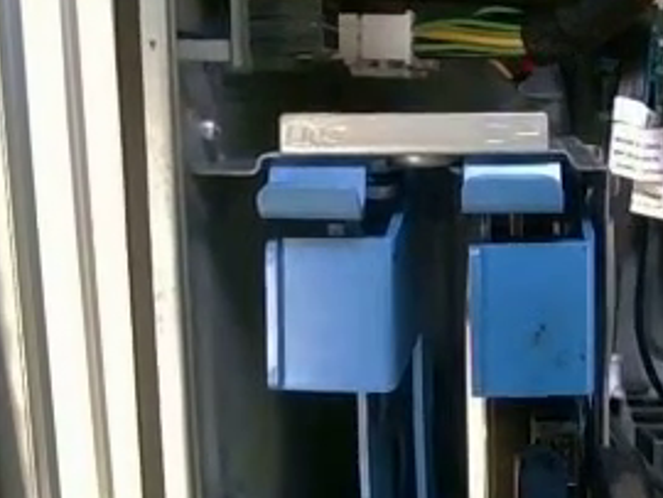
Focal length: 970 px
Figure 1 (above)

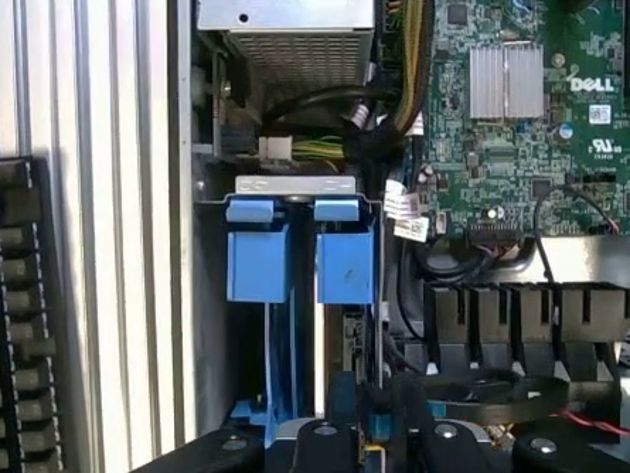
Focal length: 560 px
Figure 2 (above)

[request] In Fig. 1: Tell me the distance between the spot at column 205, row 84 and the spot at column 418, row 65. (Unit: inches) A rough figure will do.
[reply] 3 inches
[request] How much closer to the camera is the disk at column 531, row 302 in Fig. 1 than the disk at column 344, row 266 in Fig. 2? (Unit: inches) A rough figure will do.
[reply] 2 inches
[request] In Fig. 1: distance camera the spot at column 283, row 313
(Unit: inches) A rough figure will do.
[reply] 7 inches
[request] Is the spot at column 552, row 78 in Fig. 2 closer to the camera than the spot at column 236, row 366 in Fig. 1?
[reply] No
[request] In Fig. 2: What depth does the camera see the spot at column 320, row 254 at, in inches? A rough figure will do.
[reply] 8 inches
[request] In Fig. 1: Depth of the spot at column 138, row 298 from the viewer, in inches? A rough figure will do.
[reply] 6 inches
